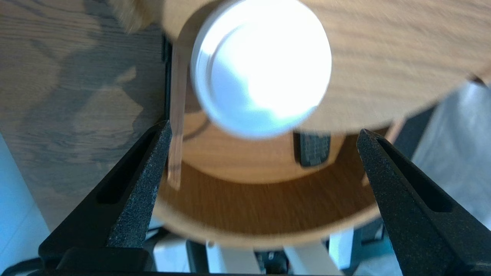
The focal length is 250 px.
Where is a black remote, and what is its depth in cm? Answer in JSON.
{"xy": [312, 143], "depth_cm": 35.2}
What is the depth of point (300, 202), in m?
0.365
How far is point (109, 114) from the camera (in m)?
0.764
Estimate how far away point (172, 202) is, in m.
0.258
